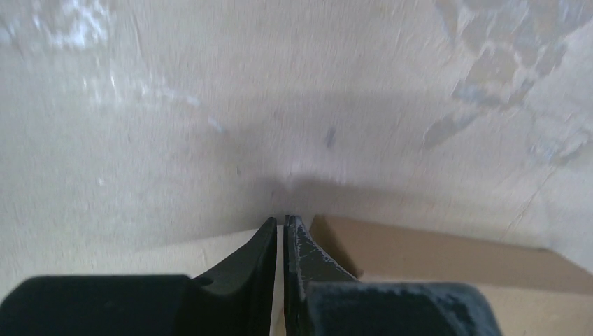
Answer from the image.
Going straight from the surface at (423, 110) to the surface at (436, 234) covers 7.7 centimeters.
In camera coordinates, the surface at (575, 73) has a depth of 16.7 centimeters.
Measured from the camera, the surface at (219, 112) is 12.9 centimeters away.
Judging by eye, the surface at (132, 62) is 11.5 centimeters from the camera.
Measured from the camera, the surface at (475, 136) is 16.6 centimeters away.
